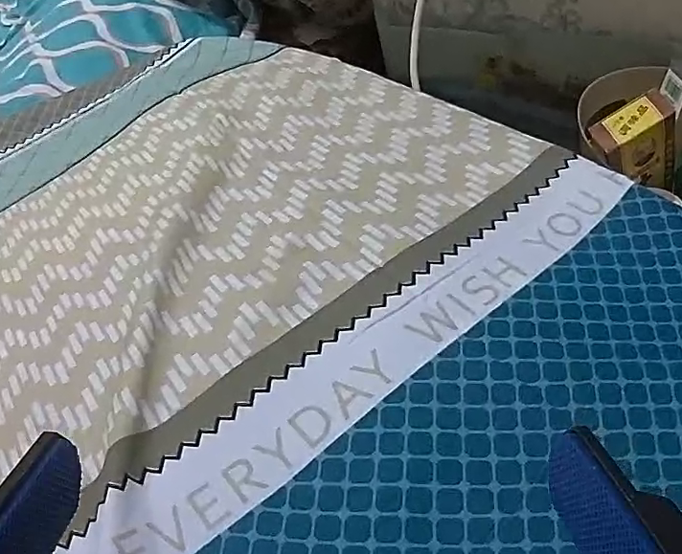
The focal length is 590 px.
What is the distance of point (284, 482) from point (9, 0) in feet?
3.743

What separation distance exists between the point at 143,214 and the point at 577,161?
27.8cm

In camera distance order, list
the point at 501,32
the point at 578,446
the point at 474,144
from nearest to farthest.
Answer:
the point at 578,446 < the point at 474,144 < the point at 501,32

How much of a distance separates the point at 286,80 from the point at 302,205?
6.46 inches

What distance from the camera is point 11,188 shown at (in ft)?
1.407

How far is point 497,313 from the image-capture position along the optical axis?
0.879 ft

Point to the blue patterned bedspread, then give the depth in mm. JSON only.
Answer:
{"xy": [478, 497], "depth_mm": 207}

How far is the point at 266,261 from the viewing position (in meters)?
0.316

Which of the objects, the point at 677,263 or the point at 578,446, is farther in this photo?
the point at 677,263

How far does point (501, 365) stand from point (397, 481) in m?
0.070

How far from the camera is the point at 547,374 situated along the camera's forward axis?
0.240m

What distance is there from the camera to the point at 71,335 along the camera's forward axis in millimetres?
299

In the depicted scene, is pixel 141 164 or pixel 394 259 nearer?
pixel 394 259

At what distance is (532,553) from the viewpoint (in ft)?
0.616

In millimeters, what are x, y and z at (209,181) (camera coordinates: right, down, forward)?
(-86, -63, 374)

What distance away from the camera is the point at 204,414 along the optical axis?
0.250 m

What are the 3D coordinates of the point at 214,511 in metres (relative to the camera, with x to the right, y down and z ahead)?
(-0.050, 0.093, 0.217)

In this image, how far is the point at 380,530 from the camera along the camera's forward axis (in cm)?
20.3
